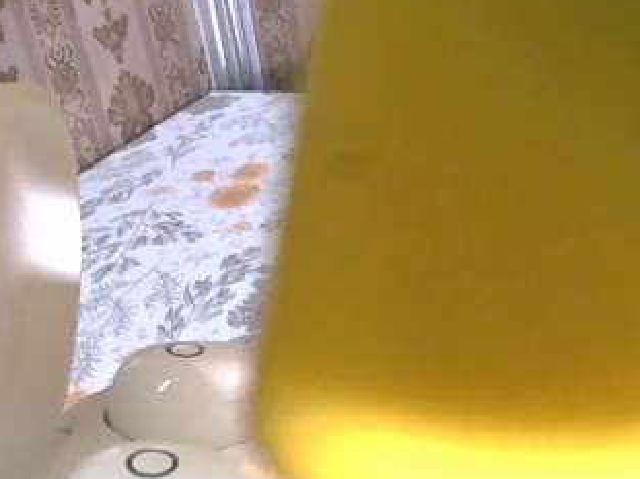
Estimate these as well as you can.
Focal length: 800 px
### How far does the point at column 161, row 103 lie from the point of view of this shot? [inches] A rough figure will do. Spell it out.
Thirty-one inches.

### Which is nearer in depth, the point at column 114, row 52 or the point at column 38, row 140?
The point at column 38, row 140.

### How far into the scene is the point at column 38, row 229, counting from the camera? [inches] A rough figure will do. Spell it out.
Three inches.

### the point at column 165, row 77 vs the point at column 210, row 229, which is further away
The point at column 165, row 77.

